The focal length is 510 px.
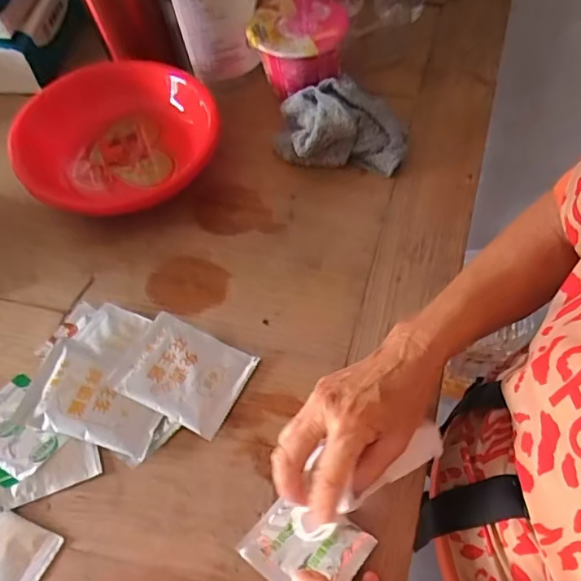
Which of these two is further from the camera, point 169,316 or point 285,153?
point 285,153

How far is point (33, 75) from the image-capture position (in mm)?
614

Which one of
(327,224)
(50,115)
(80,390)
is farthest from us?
(50,115)

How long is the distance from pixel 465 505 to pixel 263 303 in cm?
24.5

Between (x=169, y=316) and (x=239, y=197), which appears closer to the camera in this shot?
(x=169, y=316)

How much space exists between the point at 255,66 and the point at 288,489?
468mm

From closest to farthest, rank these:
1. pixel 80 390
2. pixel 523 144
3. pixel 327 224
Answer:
1. pixel 80 390
2. pixel 327 224
3. pixel 523 144

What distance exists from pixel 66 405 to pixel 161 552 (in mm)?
133

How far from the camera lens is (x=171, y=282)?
48.4cm

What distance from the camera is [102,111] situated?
23.09 inches

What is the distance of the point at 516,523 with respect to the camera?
308 millimetres

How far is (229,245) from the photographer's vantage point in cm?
50.0

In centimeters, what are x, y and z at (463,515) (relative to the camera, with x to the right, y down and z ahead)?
(13.0, 17.0, 35.0)

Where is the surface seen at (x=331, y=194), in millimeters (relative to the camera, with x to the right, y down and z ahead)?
(43, -92, 521)

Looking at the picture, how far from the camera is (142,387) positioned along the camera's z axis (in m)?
0.41

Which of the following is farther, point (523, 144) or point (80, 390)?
point (523, 144)

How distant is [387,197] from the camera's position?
51.5cm

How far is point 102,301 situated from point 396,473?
0.982ft

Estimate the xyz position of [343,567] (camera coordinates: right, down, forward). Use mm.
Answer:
(37, 195, 330)

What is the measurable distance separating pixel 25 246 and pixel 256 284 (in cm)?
22.6

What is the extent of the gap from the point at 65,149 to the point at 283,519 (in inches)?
18.54

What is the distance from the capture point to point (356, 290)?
462mm

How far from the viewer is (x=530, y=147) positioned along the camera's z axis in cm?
92.4
